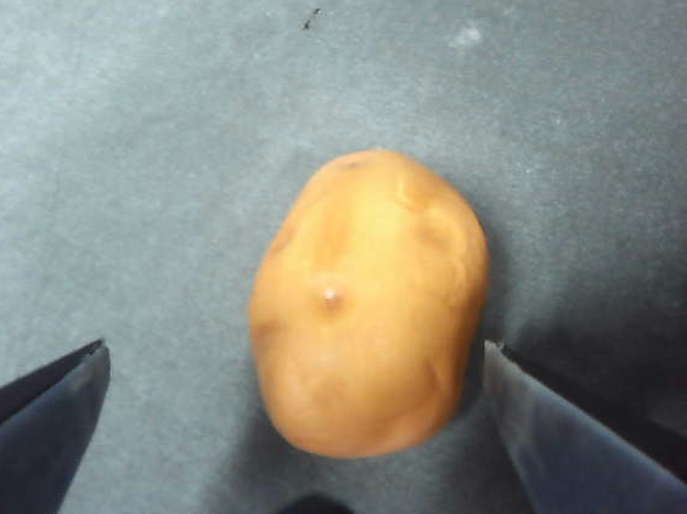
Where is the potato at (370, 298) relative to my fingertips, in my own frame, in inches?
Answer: Right 0.6 inches; up 0.6 inches; back 0.1 inches.
